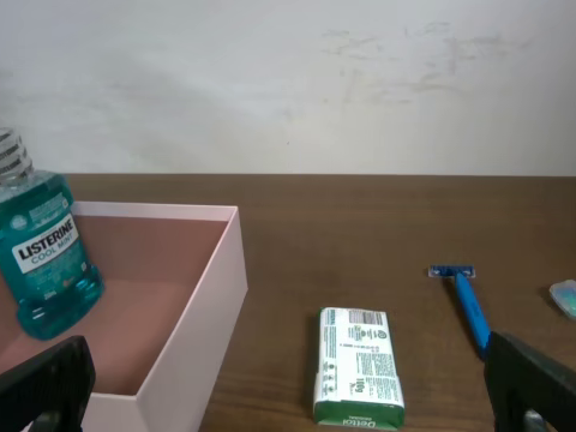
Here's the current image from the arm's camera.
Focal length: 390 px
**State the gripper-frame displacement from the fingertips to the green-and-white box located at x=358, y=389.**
Right by 5.0 cm, down by 13.3 cm and forward by 10.7 cm.

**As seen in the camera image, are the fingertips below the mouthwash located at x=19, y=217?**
Yes.

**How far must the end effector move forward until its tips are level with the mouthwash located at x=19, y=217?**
About 18.5 cm.

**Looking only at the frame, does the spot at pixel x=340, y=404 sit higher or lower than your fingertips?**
Lower.

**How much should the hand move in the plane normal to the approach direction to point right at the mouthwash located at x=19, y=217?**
Left by 19.2 cm and down by 4.9 cm.

